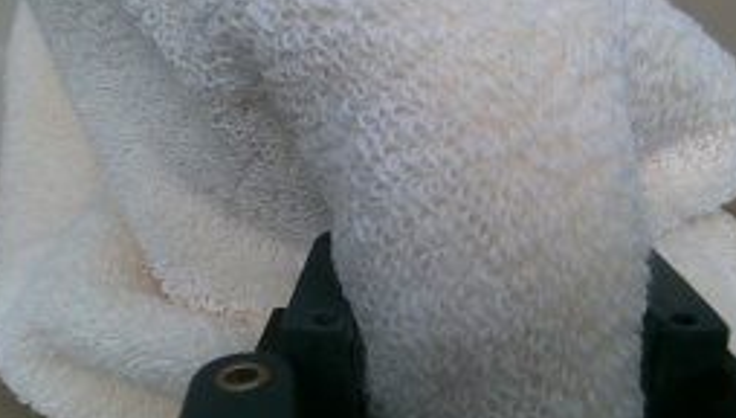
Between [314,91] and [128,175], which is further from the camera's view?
[128,175]

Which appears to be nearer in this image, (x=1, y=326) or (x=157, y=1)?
(x=157, y=1)

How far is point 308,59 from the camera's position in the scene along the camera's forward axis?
8.1 cm

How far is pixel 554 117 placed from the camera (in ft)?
0.259

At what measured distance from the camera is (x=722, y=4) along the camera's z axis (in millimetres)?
131

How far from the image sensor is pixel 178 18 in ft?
0.290

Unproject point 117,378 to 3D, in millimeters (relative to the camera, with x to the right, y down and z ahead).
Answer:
(-44, 30, 113)

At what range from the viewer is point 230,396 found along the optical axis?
0.066m

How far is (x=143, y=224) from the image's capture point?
0.375 ft

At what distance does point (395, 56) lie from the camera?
0.079m

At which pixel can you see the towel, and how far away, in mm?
[491, 326], 75 mm

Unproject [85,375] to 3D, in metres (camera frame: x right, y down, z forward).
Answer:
(-0.051, 0.030, 0.115)

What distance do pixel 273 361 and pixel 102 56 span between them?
0.058m

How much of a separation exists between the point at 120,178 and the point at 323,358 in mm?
58

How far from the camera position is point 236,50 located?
86 millimetres

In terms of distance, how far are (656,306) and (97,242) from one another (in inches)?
3.95
